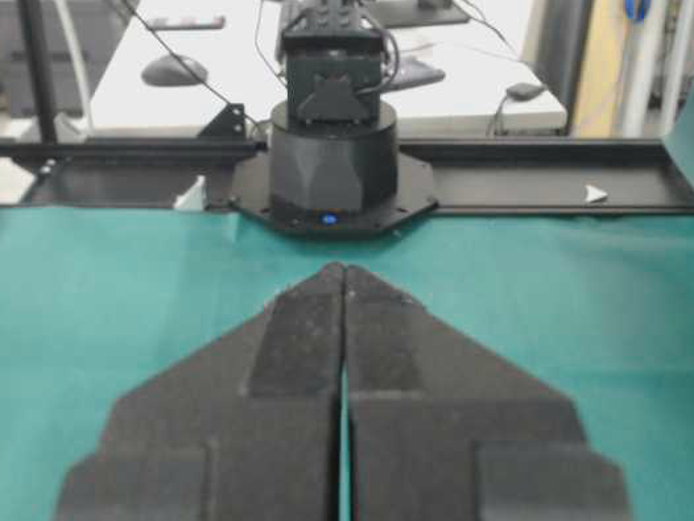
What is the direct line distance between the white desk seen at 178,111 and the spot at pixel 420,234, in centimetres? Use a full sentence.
Taking depth into account, the white desk seen at 178,111 and the spot at pixel 420,234 are 43.7 centimetres apart.
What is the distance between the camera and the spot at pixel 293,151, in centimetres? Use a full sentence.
The estimated depth of the spot at pixel 293,151 from the camera is 75.6 centimetres.
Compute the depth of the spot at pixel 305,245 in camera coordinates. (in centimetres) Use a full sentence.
The spot at pixel 305,245 sits 76.5 centimetres from the camera.
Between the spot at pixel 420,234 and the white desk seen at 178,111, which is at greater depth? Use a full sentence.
Given the spot at pixel 420,234 and the white desk seen at 178,111, the farther one from the lens is the white desk seen at 178,111.
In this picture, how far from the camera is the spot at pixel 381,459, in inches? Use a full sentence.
The spot at pixel 381,459 lies at roughly 3.5 inches from the camera.
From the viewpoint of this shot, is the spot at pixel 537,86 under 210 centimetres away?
yes
